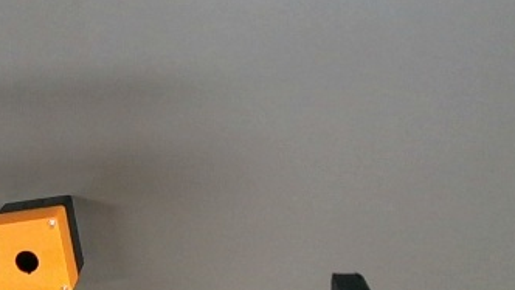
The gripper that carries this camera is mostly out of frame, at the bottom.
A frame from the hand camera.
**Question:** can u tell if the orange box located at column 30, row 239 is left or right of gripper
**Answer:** I'd say left.

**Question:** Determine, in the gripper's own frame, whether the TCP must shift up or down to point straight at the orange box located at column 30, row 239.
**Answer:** Shift down.

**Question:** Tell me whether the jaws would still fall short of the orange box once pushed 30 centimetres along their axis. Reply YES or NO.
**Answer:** YES.

